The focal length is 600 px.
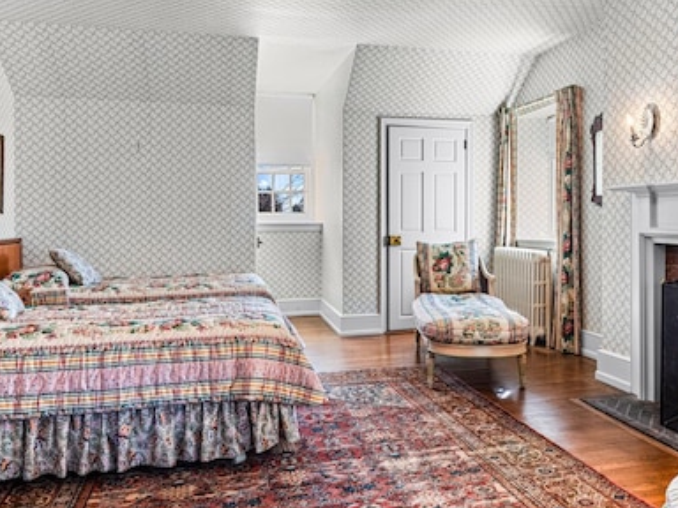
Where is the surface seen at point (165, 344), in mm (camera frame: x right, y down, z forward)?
(-792, 409, 2832)

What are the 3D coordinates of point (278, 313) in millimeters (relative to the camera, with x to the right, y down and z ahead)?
(-342, 328, 3477)

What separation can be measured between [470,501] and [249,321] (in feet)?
4.26

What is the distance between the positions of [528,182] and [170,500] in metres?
4.50

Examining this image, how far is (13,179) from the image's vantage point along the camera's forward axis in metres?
5.21

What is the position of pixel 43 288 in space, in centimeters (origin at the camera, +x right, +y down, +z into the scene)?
(-202, 23, 425)

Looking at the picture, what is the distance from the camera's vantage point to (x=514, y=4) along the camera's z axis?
160 inches

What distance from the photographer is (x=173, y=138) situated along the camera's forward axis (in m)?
5.52

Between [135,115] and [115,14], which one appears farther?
[135,115]

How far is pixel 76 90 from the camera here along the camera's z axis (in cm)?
524

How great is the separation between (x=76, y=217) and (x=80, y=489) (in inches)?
126

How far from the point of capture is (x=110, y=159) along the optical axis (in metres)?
5.43

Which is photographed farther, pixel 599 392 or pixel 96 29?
pixel 96 29

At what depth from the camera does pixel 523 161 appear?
5.87m

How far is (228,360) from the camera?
287cm

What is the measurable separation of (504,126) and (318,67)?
194cm

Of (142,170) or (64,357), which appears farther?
(142,170)

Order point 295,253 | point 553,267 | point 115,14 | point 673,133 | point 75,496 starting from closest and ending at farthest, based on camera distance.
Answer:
point 75,496 → point 673,133 → point 115,14 → point 553,267 → point 295,253

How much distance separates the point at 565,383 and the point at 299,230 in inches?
136

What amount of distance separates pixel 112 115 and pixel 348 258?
2.52 meters

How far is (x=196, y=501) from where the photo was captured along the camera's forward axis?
2.60 m

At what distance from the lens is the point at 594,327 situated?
480cm

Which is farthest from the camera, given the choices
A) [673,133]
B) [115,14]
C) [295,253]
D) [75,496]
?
[295,253]
